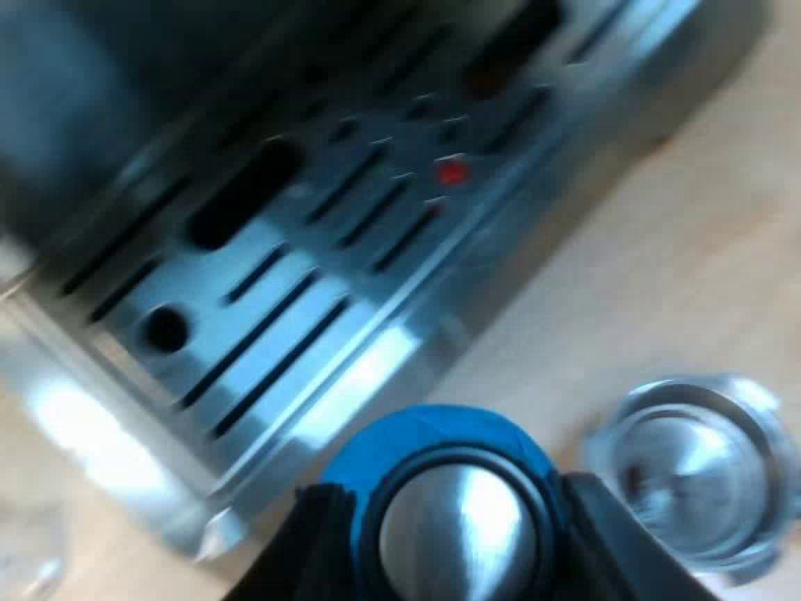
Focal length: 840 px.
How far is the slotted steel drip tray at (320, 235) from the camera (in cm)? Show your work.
True span ≈ 13.1 cm
Opposite edges: (250, 65), (492, 309)
Span in the image = sqrt((492 - 250)^2 + (309 - 65)^2) = 344 px
Depth = focal length * true span / span in the image = 840 * 13.1 / 344 = 32.0 cm
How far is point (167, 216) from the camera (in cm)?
30.6
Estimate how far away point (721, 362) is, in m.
0.326
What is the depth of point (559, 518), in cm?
10.5
